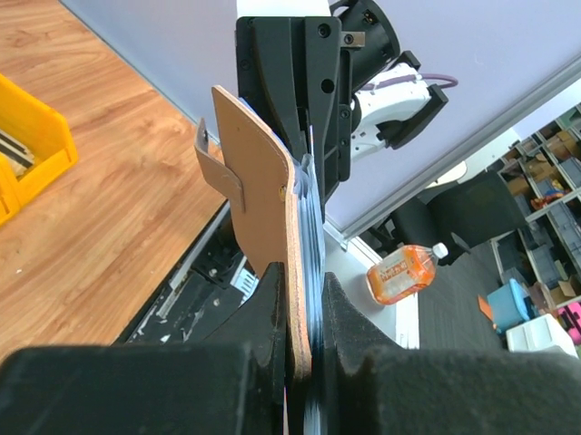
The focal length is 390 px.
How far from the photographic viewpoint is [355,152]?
59.2 cm

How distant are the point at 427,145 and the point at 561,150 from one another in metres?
5.313

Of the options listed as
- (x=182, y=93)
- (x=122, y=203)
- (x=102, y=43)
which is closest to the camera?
(x=122, y=203)

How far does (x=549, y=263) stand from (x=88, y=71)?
15.509 ft

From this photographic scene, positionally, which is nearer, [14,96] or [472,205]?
[14,96]

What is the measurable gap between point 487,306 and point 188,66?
368.4 cm

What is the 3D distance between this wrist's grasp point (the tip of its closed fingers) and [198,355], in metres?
0.116

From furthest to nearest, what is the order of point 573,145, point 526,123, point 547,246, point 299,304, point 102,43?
point 573,145, point 547,246, point 526,123, point 102,43, point 299,304

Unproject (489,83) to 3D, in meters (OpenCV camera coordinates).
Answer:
(0.386, -0.260, 0.740)

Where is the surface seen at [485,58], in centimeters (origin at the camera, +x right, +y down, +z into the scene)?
(36.7, -30.0, 72.0)

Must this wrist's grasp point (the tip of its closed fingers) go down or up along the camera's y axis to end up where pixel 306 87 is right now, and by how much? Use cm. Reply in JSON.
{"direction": "up", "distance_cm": 9.2}

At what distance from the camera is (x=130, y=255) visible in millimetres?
577

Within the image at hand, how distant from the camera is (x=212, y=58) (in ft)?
2.806

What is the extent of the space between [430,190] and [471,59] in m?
2.115

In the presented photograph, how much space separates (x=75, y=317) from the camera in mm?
481

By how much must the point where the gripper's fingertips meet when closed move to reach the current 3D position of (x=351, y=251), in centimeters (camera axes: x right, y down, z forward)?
(15.0, 6.7, 84.3)

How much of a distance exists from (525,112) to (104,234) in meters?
0.777

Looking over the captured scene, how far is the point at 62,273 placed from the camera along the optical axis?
19.68 inches

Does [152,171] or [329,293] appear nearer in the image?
[329,293]

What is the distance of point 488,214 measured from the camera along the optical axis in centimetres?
238.6

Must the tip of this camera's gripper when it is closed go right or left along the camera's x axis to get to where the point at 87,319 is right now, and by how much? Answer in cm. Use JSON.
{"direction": "left", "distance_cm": 25.5}

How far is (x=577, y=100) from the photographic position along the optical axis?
10.804ft

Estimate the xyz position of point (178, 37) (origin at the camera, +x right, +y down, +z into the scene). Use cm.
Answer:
(-23.9, -38.4, 84.8)

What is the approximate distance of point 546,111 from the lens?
3.406 m

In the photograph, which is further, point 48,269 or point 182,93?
point 182,93

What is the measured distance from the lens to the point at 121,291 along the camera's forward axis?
1.764 ft

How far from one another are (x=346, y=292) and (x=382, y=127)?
1.428 feet
